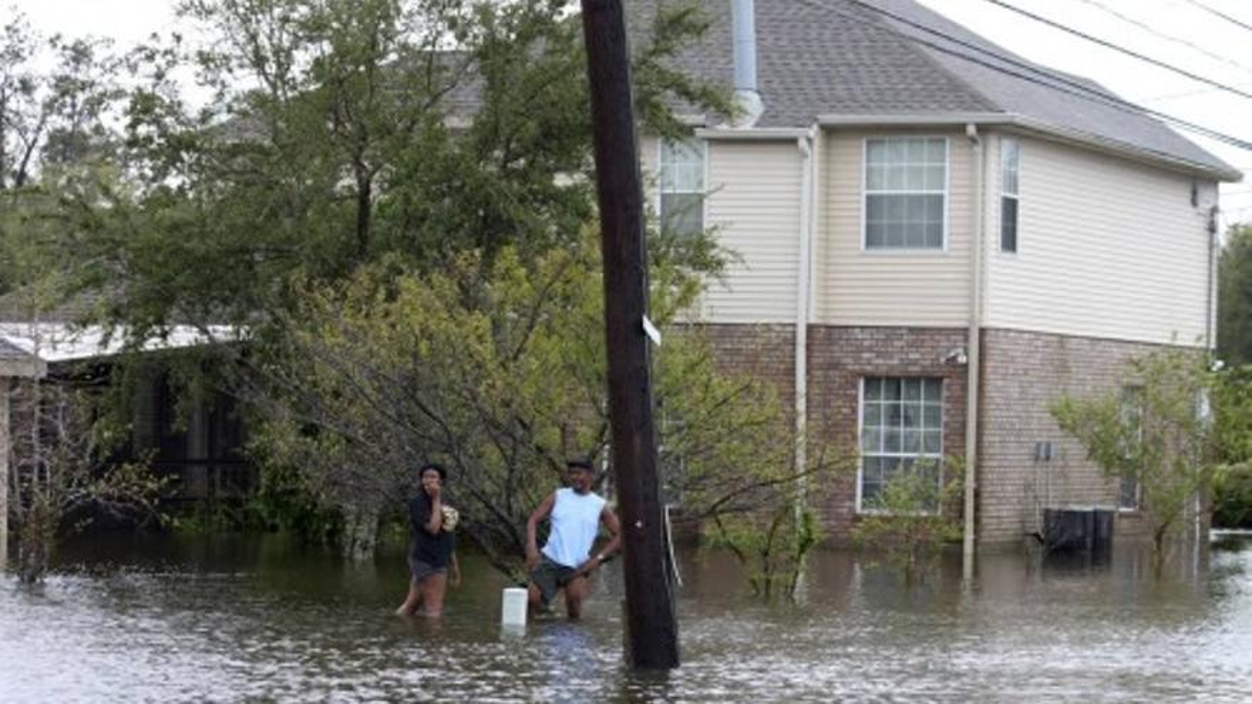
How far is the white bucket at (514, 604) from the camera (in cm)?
2106.2
